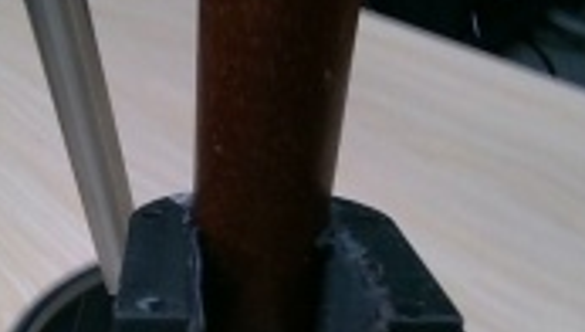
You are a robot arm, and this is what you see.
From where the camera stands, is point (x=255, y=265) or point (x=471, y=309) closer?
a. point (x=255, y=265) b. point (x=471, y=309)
a
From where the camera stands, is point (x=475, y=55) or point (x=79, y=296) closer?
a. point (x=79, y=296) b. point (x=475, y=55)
a
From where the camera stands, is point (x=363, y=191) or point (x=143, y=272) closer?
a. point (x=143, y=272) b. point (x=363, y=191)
a
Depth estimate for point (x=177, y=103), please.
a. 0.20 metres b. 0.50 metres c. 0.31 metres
b
